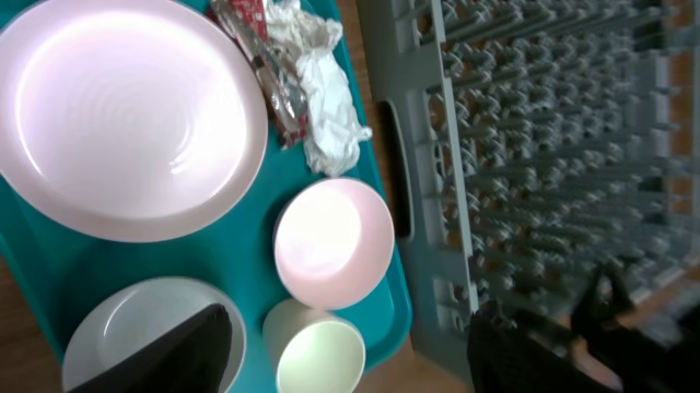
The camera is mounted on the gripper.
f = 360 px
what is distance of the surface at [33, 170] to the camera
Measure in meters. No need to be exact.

0.25 meters

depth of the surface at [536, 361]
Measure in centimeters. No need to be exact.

6 centimeters

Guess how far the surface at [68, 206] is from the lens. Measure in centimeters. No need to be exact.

26 centimeters

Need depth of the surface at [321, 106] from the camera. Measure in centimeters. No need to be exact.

29 centimeters

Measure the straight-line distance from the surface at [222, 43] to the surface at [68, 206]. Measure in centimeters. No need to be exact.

17 centimeters

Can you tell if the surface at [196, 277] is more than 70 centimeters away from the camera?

no

